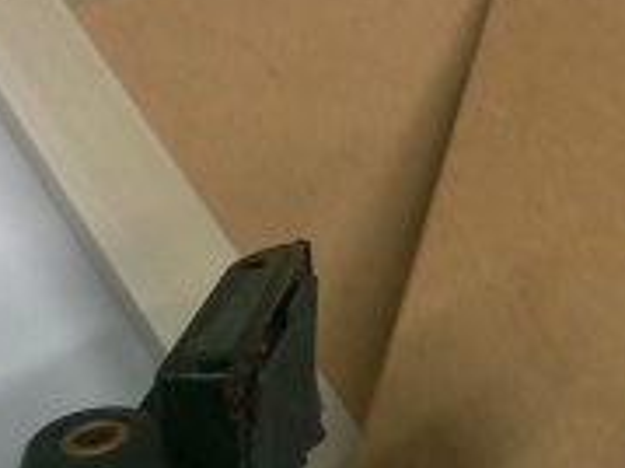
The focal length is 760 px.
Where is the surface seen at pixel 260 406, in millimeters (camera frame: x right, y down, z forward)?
(-5, 17, 76)

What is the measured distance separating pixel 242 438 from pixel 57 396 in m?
0.10

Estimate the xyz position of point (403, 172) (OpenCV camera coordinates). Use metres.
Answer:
(0.023, -0.015, 0.186)

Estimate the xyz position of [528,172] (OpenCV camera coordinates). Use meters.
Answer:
(0.049, -0.014, 0.169)

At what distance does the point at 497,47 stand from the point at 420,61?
0.071 ft

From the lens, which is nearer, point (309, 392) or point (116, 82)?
point (309, 392)

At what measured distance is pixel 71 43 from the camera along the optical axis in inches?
7.30

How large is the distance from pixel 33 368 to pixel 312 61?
9.9cm

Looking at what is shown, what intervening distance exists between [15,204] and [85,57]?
0.04 meters

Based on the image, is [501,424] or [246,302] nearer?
[246,302]

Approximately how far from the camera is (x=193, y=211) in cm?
16.7

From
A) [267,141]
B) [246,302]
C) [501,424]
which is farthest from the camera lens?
[267,141]

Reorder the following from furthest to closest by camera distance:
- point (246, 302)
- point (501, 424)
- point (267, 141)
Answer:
point (267, 141) → point (501, 424) → point (246, 302)

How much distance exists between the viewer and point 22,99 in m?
0.18

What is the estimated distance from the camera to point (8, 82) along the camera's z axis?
0.18 meters

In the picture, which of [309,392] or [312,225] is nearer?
[309,392]

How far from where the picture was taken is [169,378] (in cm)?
7.3

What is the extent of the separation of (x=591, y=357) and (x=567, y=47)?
95 mm

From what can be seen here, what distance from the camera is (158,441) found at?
0.07m

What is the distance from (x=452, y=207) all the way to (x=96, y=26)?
0.10m

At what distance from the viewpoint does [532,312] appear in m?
0.15

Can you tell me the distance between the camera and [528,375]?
0.462 ft

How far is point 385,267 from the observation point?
17.3 centimetres
